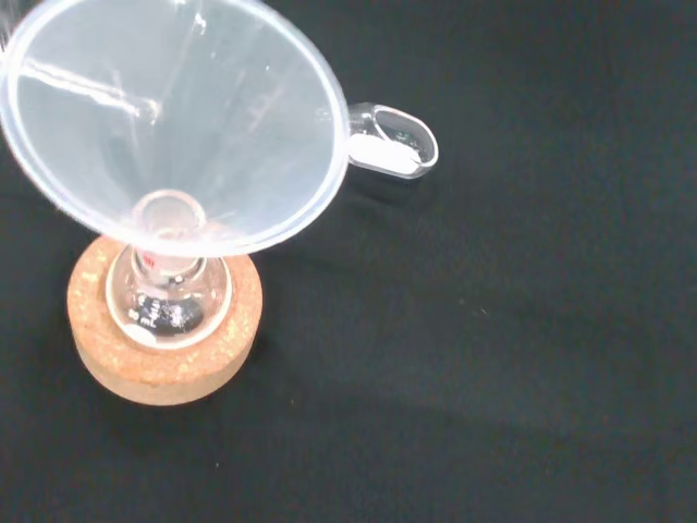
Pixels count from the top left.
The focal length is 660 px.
hey which is further back, the flask @ (169, 303) or the weighing funnel @ (394, 138)
(A) the weighing funnel
(B) the flask
-> A
Estimate the real-world distance between the weighing funnel @ (394, 138) and the point at (265, 97).
(A) 693 millimeters
(B) 359 millimeters
(C) 186 millimeters
-> C
What's the depth of the point at (607, 396) in this frame?
(A) 720 millimeters
(B) 353 millimeters
-> B
I'm trying to tell which is farther from the camera, the point at (642, 344) or the point at (442, 436).
(A) the point at (642, 344)
(B) the point at (442, 436)
-> A
Quick one: depth of the point at (317, 244)?
(A) 347 millimeters
(B) 215 millimeters
-> A
So how much further back is the point at (296, 274) than the point at (265, 97), then?
(A) 63 millimeters
(B) 131 millimeters
(C) 30 millimeters
(D) 272 millimeters
-> B
